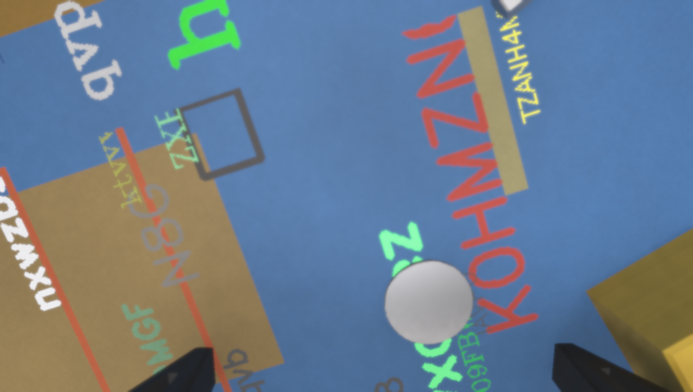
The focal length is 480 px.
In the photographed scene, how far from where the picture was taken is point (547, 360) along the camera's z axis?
0.137 meters

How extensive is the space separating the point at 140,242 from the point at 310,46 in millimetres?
68

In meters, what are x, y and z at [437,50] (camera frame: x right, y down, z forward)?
(0.023, -0.036, 0.120)

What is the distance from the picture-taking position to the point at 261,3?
117 mm

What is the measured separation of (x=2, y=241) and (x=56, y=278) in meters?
0.017

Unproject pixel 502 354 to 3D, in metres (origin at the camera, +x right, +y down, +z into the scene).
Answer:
(0.044, 0.045, 0.136)

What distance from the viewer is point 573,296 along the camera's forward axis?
0.133 m

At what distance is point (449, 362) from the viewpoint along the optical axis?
0.136m

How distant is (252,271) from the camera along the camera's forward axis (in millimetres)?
130

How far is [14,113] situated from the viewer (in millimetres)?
122

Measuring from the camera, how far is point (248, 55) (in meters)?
0.120

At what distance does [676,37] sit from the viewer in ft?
0.393
